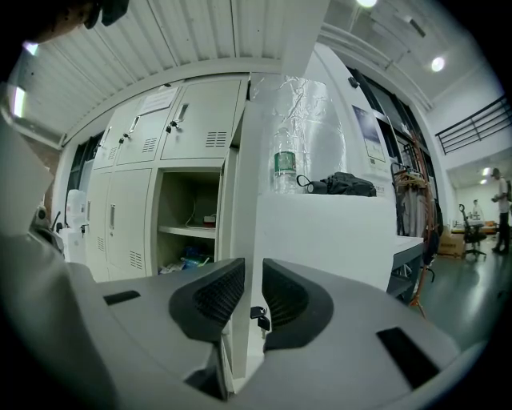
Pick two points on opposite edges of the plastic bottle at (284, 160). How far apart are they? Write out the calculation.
True span ~ 6.2 cm
Endpoints: (273, 161), (295, 160)
Span in the image = sqrt((295 - 273)**2 + (161 - 160)**2) = 22 px
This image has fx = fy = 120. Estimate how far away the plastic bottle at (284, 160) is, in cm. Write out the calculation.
Distance from the camera = focal length * true span / span in the image = 120 * 6.2 / 22 = 33.8 cm
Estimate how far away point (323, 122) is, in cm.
43.4
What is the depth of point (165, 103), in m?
0.393
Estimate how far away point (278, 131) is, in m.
0.360
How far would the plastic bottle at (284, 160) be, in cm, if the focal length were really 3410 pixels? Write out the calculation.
Distance from the camera = focal length * true span / span in the image = 3410 * 6.2 / 22 = 961.0 cm
